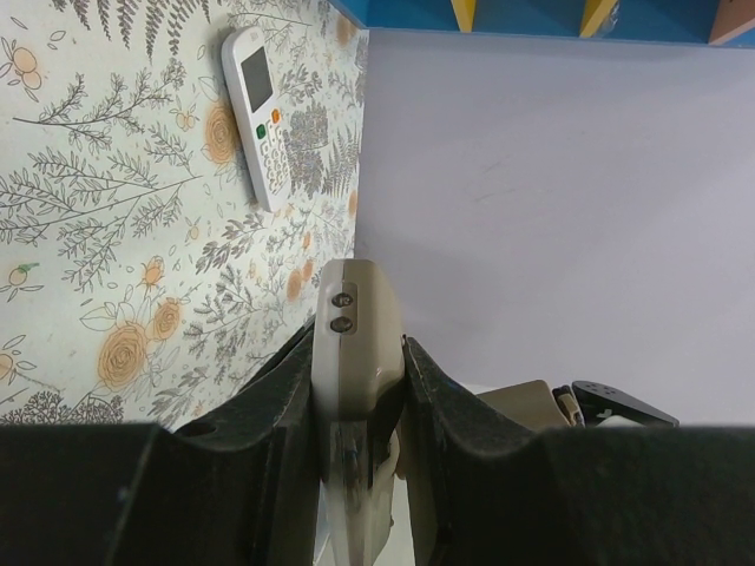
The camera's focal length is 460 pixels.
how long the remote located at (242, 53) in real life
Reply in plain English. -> It's 143 mm long.
